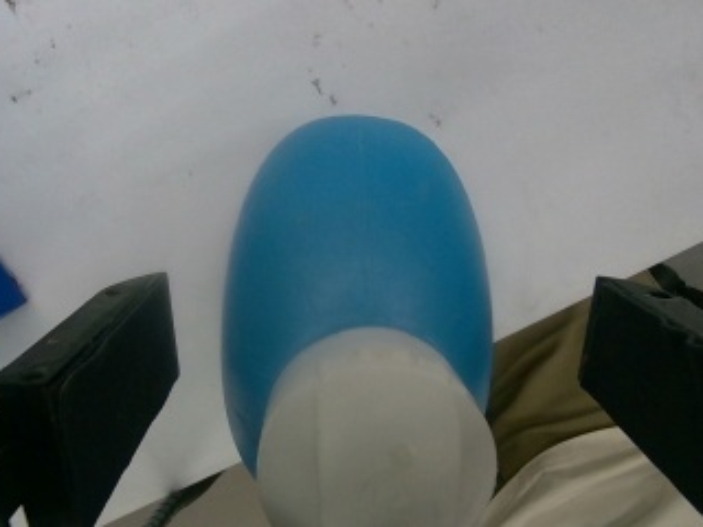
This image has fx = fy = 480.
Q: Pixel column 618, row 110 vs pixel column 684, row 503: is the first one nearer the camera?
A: Yes.
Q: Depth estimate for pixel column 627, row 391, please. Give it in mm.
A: ~87 millimetres.
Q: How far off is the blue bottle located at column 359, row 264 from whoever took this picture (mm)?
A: ~68 millimetres.
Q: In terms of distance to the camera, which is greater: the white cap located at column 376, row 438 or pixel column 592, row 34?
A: Pixel column 592, row 34.
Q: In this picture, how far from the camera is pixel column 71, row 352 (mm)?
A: ~67 millimetres.
